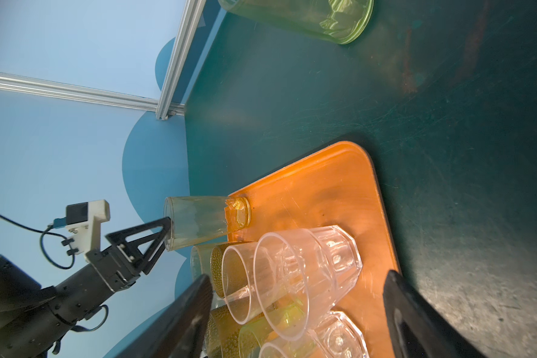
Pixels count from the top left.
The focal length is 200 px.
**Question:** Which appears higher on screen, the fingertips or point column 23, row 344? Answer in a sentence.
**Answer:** In the picture, the fingertips appear higher than point column 23, row 344.

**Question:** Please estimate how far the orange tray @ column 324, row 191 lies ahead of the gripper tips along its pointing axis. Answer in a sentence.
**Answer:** Only counting the approach direction, the orange tray @ column 324, row 191 is forward of the fingertip plane by 15.8cm.

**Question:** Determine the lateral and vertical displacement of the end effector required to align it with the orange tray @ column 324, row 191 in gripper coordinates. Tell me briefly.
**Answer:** You'd move 4.3cm right and 5.6cm down.

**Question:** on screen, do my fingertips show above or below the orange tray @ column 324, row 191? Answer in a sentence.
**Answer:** In the photo, the fingertips are below the orange tray @ column 324, row 191.

